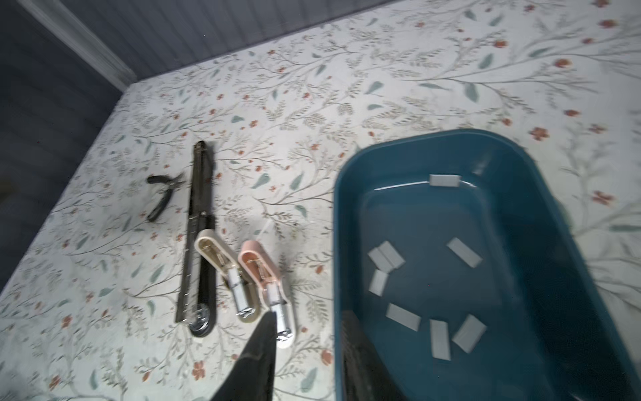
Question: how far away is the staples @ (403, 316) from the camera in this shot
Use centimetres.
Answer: 21.0 cm

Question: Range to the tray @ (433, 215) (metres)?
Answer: 0.242 m

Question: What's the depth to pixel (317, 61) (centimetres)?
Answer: 43.4 cm

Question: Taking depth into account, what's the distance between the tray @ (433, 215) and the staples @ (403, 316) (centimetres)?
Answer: 10.3 cm

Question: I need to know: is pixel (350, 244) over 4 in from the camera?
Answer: Yes

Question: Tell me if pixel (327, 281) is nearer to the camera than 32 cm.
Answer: Yes

